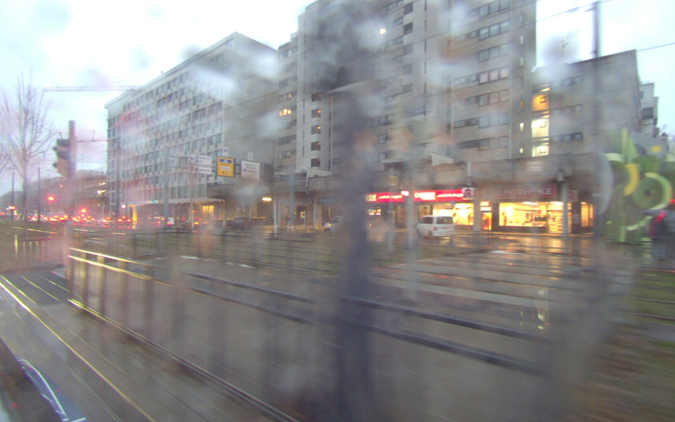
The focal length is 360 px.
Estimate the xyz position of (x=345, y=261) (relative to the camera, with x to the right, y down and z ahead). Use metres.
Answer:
(0.28, 1.64, 12.13)

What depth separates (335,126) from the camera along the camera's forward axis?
87.3 inches

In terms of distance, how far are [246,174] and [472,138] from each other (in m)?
28.6

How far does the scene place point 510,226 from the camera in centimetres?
3795

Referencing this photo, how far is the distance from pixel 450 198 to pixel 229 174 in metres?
22.2

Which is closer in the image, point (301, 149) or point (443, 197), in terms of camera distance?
point (443, 197)

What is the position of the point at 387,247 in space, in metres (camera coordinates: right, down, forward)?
(2.52, 1.77, 18.25)

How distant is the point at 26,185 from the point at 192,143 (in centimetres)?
5968

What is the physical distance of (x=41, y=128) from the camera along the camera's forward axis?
14703 mm

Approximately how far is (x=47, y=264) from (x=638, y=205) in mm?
33515

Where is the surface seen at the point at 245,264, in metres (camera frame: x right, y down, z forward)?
(-2.65, 1.49, 10.38)

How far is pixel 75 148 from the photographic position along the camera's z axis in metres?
7.91

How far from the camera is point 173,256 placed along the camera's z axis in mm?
12343

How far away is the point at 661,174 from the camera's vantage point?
25.0 metres

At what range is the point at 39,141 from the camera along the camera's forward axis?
47.3 feet

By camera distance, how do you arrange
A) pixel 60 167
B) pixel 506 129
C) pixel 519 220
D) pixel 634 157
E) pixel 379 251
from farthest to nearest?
pixel 506 129 → pixel 519 220 → pixel 634 157 → pixel 379 251 → pixel 60 167

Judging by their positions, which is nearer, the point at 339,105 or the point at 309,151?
the point at 339,105

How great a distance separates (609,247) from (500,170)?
1839cm

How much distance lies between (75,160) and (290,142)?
2454 inches

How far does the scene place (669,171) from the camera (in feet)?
81.3

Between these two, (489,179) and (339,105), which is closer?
(339,105)

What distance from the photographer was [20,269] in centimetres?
940

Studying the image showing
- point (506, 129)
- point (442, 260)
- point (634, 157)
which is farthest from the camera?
point (506, 129)
